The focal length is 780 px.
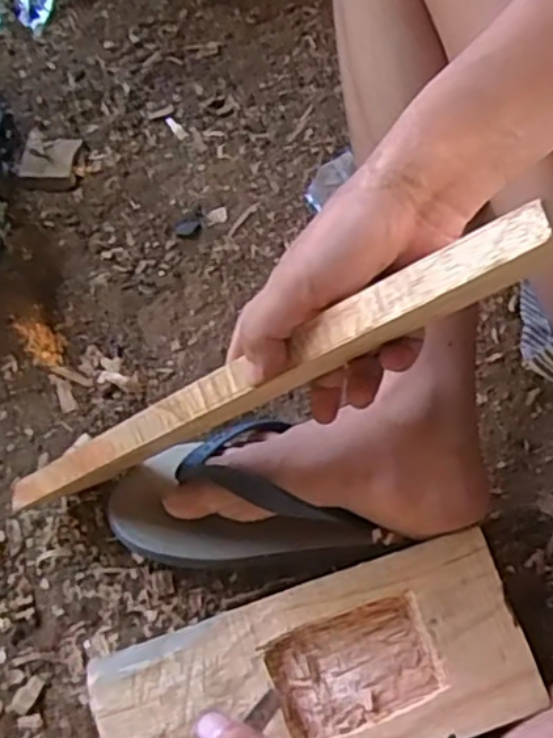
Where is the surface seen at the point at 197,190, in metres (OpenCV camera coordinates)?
(-0.070, -0.158, 0.687)

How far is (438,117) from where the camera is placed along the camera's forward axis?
0.335 metres

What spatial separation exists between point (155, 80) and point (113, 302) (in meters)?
0.224

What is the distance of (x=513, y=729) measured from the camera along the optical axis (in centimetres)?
46.1

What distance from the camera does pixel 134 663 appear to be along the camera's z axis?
0.498 metres

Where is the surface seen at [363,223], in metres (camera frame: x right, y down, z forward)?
(0.038, -0.064, 0.338)

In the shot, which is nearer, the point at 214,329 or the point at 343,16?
the point at 343,16

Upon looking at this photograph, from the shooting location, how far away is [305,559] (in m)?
0.545

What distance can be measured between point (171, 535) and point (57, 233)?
311 millimetres

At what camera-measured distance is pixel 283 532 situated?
21.12 inches

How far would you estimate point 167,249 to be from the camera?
680mm

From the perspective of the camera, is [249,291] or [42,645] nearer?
[42,645]

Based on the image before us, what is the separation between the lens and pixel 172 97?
728 mm

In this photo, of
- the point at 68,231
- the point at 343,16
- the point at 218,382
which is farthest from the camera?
the point at 68,231

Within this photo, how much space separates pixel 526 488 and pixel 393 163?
1.049ft

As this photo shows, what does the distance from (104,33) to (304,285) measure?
1.740 feet

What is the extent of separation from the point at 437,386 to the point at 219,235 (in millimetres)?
265

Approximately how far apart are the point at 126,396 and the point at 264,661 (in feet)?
0.796

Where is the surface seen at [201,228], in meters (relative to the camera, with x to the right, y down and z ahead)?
(-0.065, -0.122, 0.677)

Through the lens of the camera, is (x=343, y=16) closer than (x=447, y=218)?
No

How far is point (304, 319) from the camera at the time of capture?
0.353 m

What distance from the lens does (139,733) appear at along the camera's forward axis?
18.97 inches

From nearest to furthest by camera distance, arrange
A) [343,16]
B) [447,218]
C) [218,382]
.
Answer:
[447,218], [218,382], [343,16]
